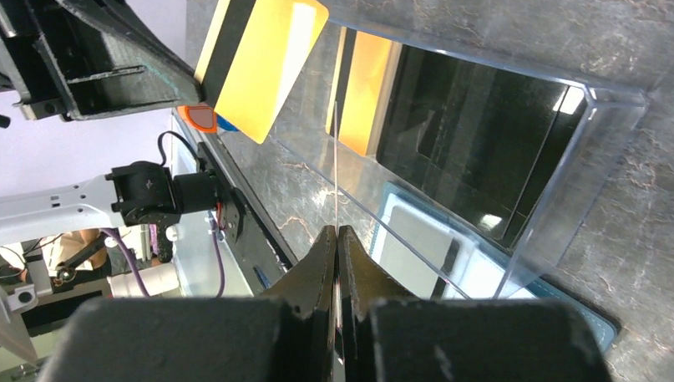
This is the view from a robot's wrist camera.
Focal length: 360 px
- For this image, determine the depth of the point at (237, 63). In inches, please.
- The point at (237, 63) sits about 7.6 in away.
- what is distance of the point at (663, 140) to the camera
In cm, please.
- That's 14.1 cm.
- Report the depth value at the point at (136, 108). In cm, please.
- About 21.8 cm.
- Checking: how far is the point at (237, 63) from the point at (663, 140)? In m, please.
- ~0.197 m
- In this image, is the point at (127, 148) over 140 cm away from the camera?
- Nope
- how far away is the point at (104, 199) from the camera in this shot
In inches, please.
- Approximately 18.9 in.
